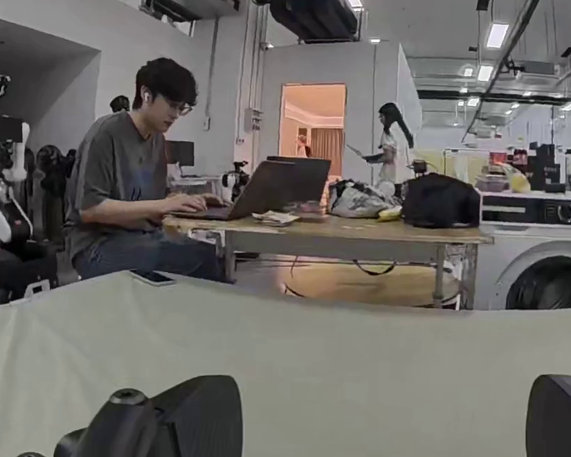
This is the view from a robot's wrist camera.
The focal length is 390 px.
(1) Please determine whether point 456,10 is closer to the camera than point 149,41. Return a boolean.
Solution: false
(2) Please determine whether point 326,176 is closer to the camera than point 349,114. Return a boolean.
Solution: true
(3) Please determine whether point 143,43 is closer to the camera than point 48,181. Return a boolean.
Solution: false
(4) what is distance of point 200,153 to the camera
I need it in m.
Solution: 6.11
(5) For the log: distance between point 200,153 and point 326,176 in m?
Solution: 4.85
(6) How distant is point 456,10 from point 349,114 in m?
Solution: 3.53
